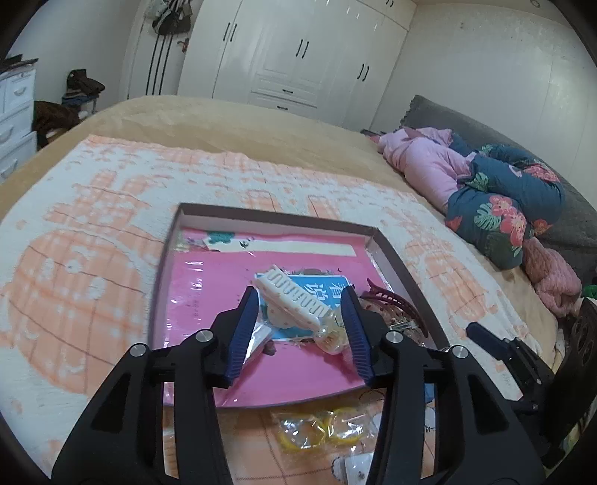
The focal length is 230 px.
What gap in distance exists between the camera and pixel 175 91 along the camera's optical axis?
85.14 inches

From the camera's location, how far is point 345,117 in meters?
2.551

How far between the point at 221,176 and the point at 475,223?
29.06 inches

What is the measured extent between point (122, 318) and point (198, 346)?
161 mm

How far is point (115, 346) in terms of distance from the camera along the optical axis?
0.440 feet

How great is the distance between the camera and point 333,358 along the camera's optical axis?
0.205 m

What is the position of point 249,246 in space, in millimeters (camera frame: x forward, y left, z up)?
(291, 62, -11)

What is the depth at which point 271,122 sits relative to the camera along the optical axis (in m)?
1.001

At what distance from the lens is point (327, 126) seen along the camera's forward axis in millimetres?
1488

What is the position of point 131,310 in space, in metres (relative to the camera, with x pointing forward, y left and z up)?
(0.168, 0.157, -0.068)

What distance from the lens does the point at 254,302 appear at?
10.5cm

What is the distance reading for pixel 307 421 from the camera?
0.140 m

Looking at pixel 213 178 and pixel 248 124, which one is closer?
pixel 213 178

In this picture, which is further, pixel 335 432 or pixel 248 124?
pixel 248 124

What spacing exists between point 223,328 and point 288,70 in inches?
106.10

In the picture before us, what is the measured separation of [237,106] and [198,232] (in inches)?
48.05

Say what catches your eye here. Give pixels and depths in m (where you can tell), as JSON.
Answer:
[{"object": "blue printed card", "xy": [321, 283], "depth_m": 0.279}, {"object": "white hair clip", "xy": [295, 298], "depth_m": 0.204}, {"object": "shallow box tray", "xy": [407, 276], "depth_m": 0.299}, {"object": "clear bag", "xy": [321, 429]}]

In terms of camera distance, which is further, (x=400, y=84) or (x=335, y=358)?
(x=400, y=84)
